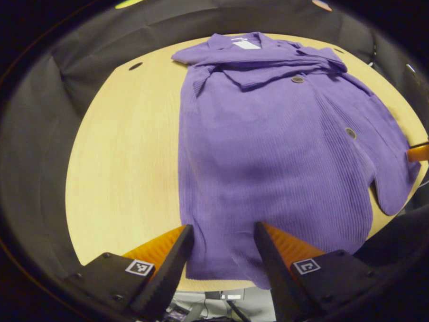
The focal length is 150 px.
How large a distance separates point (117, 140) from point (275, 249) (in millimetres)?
289

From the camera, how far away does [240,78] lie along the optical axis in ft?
0.692

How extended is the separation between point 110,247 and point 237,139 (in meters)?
0.269

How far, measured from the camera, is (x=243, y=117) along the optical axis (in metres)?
0.187

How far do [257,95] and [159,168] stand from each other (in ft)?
0.601

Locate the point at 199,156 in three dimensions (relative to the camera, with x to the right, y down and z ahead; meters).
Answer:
(-0.017, -0.006, 0.171)

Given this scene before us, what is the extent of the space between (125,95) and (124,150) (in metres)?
0.202

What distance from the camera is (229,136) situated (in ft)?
0.587

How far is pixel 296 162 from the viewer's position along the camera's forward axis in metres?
0.147

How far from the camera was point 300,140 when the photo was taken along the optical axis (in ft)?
0.511

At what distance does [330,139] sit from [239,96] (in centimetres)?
14.4

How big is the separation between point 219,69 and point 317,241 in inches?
13.29

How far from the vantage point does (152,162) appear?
196mm

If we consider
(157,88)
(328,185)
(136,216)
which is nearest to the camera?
(328,185)

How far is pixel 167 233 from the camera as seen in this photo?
0.391 ft

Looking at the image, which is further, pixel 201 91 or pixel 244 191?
pixel 201 91

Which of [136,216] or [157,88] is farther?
[157,88]

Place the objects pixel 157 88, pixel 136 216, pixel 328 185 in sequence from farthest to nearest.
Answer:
pixel 157 88 → pixel 136 216 → pixel 328 185

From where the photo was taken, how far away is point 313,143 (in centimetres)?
15.1

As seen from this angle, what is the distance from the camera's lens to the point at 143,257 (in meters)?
0.077

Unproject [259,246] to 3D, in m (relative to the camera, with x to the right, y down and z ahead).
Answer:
(0.039, 0.086, 0.111)

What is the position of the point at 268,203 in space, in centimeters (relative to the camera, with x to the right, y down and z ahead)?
(5.4, 4.9, 14.1)

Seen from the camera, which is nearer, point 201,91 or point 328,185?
point 328,185
